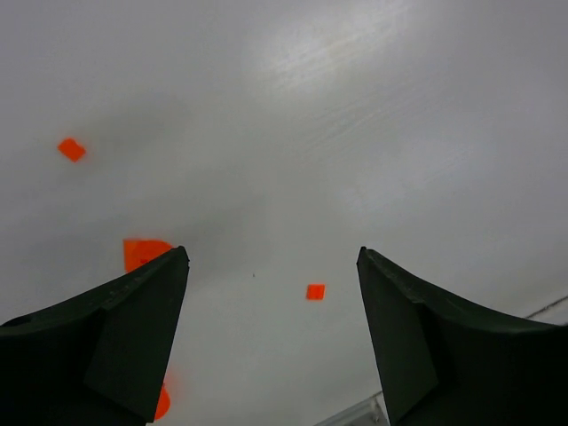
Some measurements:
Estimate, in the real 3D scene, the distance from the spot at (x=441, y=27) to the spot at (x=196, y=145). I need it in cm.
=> 22 cm
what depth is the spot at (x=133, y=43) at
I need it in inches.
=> 10 in
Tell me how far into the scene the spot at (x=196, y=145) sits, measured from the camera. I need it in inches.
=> 11 in
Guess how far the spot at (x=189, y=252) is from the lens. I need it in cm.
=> 31 cm
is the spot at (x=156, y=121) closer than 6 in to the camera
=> no
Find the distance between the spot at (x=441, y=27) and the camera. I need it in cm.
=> 28 cm
